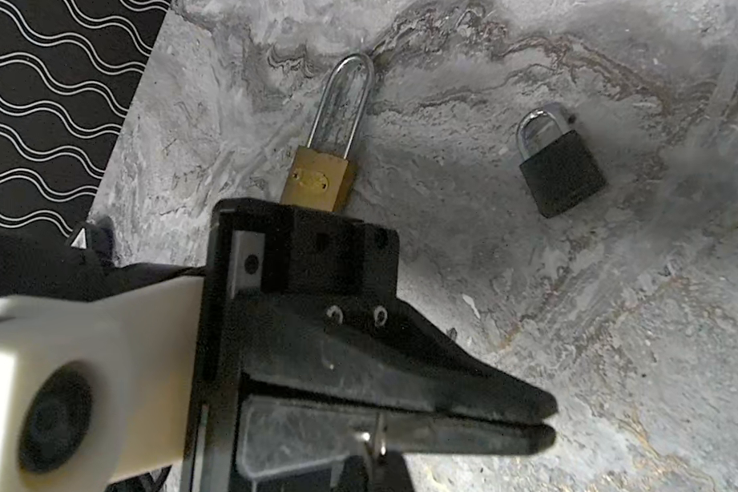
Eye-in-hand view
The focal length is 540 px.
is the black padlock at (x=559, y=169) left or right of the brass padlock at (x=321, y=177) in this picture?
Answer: Right
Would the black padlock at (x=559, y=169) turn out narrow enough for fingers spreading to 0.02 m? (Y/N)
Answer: N
